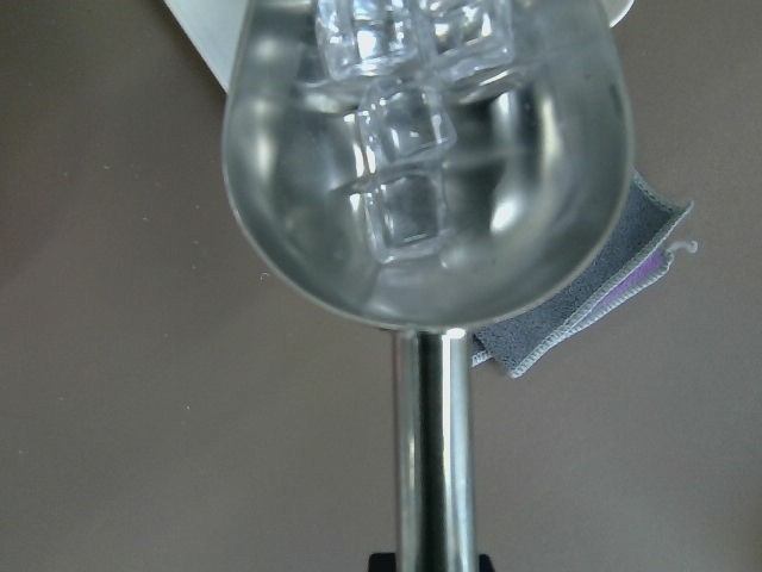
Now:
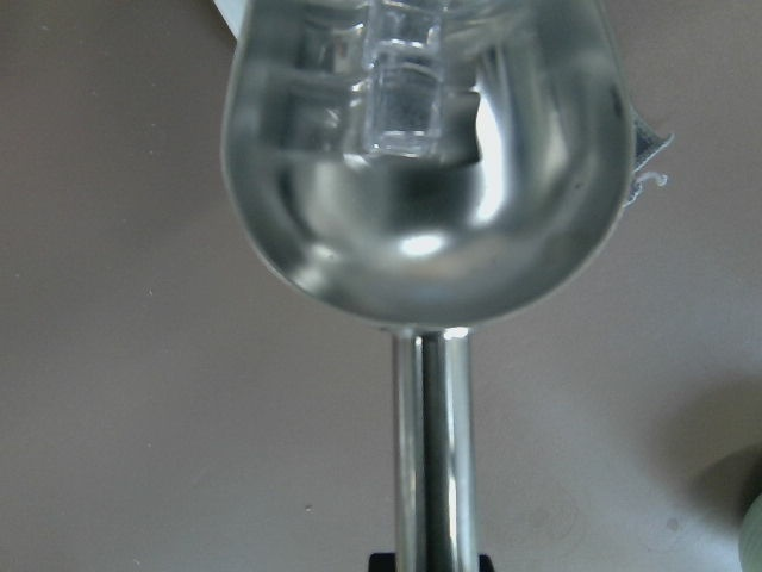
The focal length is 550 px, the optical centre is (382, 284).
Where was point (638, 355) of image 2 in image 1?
[713, 443]
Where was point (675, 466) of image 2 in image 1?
out of view
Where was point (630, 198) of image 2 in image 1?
[663, 269]
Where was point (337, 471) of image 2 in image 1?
out of view
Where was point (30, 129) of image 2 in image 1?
[88, 254]
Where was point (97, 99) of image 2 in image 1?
[147, 223]
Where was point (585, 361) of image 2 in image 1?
[653, 454]
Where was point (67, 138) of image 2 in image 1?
[120, 260]
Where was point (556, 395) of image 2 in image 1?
[628, 497]
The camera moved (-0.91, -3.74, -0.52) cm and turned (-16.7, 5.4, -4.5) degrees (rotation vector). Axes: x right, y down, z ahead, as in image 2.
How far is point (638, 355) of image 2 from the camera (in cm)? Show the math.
In image 1: (713, 443)
Lens distortion: small
Without the rotation = (713, 443) rotated by (16.7, -5.4, 4.5) degrees = (627, 296)
Disparity in y = 296 - 355 = -59 px
Pixels from centre = 296 - 284 = 12 px
Depth = (focal length * move down - pixels from centre * move ahead) / disparity = (550 * (-3.74) - 12 * (-0.52)) / (-59) = (-2057 - (-6.24)) / (-59) = -2050.76 / (-59) = 34.8 cm
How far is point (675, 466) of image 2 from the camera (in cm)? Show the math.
In image 1: out of view, so can't triangulate
Estimated depth: about 38.3 cm
